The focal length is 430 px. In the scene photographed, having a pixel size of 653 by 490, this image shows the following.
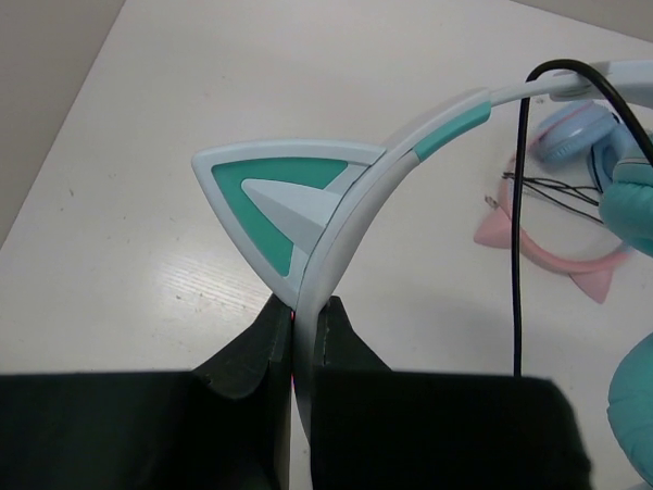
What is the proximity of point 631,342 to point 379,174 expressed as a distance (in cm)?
53.7

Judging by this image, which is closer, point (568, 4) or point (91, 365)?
point (91, 365)

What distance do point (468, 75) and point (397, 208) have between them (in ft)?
0.71

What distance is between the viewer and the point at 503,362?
1.588 ft

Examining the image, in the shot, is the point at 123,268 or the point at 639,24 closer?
the point at 123,268

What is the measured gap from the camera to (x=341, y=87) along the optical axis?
55.9cm

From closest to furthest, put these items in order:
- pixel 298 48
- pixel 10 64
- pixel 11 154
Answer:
1. pixel 10 64
2. pixel 11 154
3. pixel 298 48

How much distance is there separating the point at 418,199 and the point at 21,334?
480 mm

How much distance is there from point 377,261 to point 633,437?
35.9cm

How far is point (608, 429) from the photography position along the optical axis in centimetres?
47.2

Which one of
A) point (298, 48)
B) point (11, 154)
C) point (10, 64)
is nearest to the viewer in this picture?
point (10, 64)

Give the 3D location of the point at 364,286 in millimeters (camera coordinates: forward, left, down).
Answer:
(497, -44, 48)

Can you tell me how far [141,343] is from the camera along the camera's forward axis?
46.8 cm

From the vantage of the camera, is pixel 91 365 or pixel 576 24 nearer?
pixel 91 365

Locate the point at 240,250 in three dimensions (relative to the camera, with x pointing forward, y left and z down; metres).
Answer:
(0.120, 0.024, 0.002)

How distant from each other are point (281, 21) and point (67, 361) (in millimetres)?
498

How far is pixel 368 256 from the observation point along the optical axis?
0.51 m

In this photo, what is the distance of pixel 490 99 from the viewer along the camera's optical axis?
107 millimetres

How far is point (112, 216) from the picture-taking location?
19.71 inches

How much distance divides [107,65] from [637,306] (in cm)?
72.7

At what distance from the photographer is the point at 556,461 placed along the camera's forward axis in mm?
30

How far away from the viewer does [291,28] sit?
1.893 feet

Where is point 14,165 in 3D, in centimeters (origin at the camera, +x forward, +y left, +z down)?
(47.3, 34.8, -8.9)
